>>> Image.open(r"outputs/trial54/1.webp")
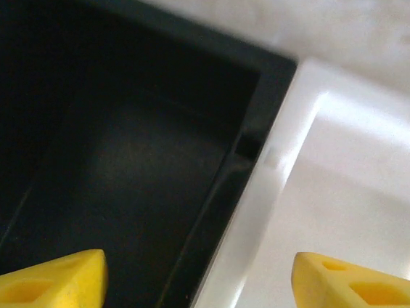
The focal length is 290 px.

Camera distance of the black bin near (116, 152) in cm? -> 17.1 cm
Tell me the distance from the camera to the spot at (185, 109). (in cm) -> 17.2 cm
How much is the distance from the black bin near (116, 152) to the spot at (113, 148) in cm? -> 0.3 cm
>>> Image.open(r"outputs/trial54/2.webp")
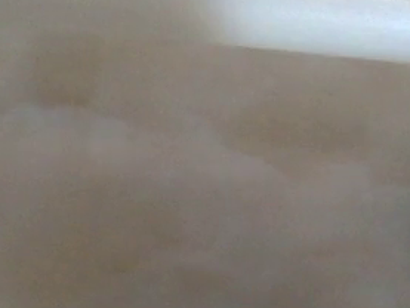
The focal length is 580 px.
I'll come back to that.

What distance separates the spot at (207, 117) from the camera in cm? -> 10.3 cm
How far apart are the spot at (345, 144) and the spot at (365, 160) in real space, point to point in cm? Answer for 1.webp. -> 1.4 cm
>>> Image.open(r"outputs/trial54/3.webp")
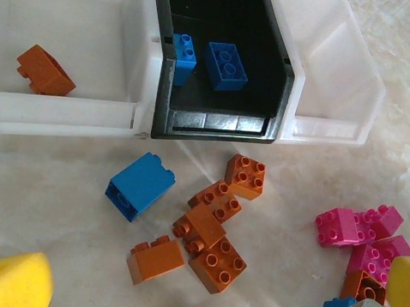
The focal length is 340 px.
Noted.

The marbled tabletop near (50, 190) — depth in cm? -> 25.5 cm
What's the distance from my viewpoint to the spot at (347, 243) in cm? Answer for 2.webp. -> 10.1 cm
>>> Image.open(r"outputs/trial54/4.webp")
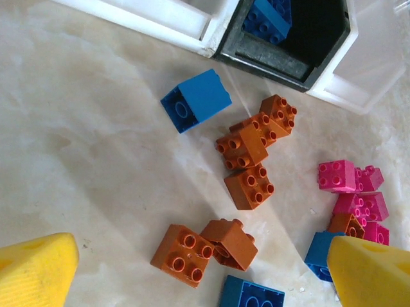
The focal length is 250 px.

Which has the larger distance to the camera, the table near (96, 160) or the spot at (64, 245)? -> the table near (96, 160)
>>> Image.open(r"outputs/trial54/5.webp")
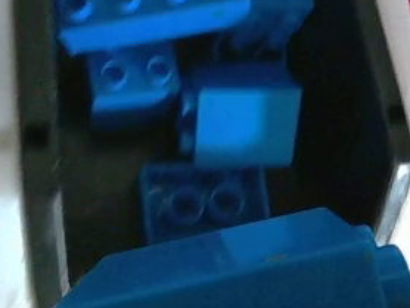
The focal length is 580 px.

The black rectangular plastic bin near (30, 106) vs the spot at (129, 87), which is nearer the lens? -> the black rectangular plastic bin near (30, 106)
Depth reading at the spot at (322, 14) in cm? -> 21.4 cm
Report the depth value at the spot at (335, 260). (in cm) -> 6.9 cm
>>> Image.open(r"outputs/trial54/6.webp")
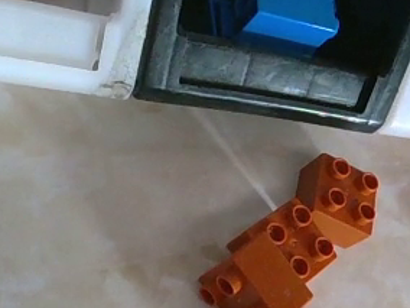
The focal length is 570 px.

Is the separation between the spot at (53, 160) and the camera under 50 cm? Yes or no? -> yes
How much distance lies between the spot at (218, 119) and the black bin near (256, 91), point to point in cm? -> 3.5 cm
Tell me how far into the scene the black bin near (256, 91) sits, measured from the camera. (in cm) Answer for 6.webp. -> 24.0 cm
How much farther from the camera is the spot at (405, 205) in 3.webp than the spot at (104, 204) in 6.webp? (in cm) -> 17.5 cm
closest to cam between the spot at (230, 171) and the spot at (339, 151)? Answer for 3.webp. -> the spot at (230, 171)
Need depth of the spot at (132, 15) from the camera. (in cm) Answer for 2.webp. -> 10.6 cm
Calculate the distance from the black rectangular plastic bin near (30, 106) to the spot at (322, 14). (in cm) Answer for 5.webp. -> 11.3 cm
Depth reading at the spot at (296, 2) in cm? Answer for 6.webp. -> 24.1 cm
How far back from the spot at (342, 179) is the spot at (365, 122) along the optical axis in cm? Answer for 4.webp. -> 11.7 cm
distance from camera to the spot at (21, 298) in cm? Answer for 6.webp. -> 19.7 cm
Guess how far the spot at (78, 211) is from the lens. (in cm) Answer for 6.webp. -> 22.0 cm
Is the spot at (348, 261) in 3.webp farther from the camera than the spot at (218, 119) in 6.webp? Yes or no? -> yes
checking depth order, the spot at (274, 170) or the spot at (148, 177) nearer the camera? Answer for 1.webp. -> the spot at (274, 170)
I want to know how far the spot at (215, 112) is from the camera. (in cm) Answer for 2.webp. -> 10.3 cm
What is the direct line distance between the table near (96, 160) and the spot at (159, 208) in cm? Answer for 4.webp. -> 5.6 cm
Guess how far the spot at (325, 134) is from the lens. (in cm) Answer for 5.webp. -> 22.0 cm
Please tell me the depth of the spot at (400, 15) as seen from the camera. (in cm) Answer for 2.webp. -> 11.1 cm
